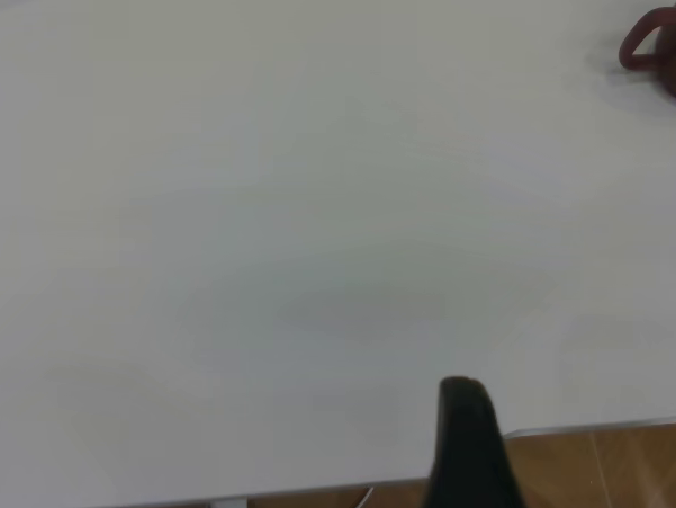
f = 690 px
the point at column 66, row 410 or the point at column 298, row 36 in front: the point at column 66, row 410
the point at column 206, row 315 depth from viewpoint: 50 centimeters
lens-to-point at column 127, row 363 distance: 49 centimeters
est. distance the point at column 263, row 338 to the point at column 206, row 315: 5 centimeters
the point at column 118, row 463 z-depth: 46 centimeters
